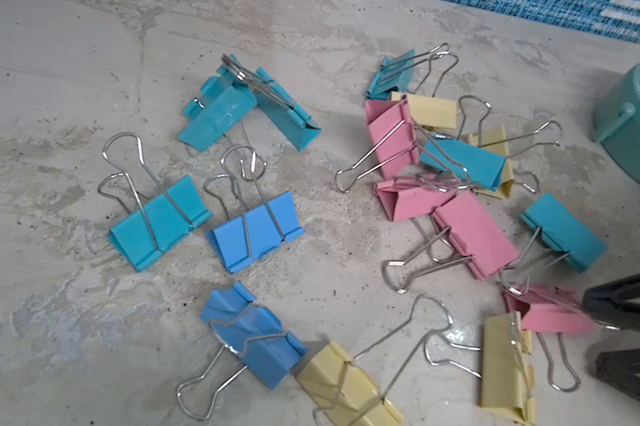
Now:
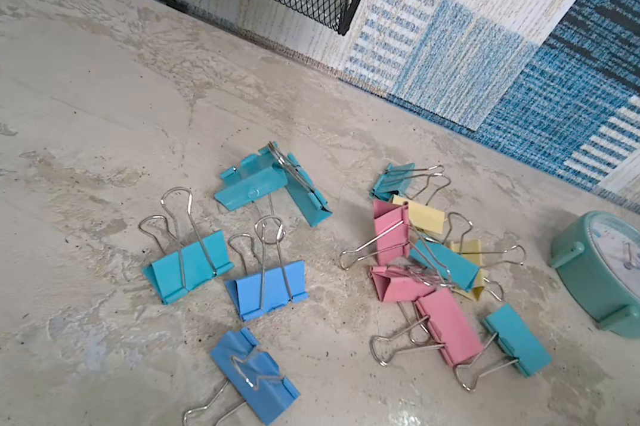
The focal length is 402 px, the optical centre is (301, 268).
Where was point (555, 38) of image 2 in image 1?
out of view
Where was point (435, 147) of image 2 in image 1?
[439, 27]
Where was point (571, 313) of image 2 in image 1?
[624, 191]
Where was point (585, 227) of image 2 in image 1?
[634, 83]
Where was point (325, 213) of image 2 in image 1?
[313, 131]
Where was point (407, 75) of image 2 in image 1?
out of view
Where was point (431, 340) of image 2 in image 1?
[455, 254]
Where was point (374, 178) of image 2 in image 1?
[368, 78]
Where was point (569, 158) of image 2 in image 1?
[607, 5]
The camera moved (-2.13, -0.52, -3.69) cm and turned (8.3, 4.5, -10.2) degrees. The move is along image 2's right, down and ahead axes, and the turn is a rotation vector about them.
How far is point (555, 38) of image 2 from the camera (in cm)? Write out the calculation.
In image 1: out of view, so can't triangulate
Estimated depth ≈ 44.1 cm
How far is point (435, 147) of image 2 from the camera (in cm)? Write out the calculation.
In image 1: (439, 27)
Lens distortion: small, but non-square pixels can throw off triangulation
Estimated depth ≈ 44.9 cm
